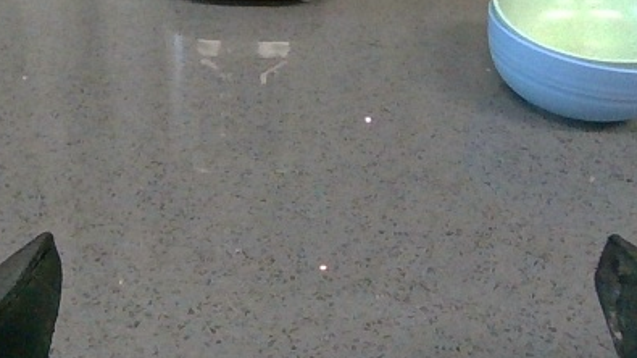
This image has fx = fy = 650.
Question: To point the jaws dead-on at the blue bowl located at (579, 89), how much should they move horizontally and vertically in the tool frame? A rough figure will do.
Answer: To center the blue bowl located at (579, 89) on the tool axis, the gripper moves 19 cm right and 11 cm down.

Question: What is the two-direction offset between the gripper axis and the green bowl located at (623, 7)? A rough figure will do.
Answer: The gripper should go 25 cm right and 8 cm down.

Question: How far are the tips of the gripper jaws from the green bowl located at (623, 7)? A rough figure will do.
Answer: Looks like 44 cm.

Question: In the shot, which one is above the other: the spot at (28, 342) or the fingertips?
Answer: In the shot, the fingertips are above the spot at (28, 342).

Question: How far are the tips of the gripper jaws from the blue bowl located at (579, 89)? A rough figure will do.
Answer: Looks like 35 cm.

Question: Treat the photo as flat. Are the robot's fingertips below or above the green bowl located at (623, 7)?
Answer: The robot's fingertips appear below the green bowl located at (623, 7) in the photo.

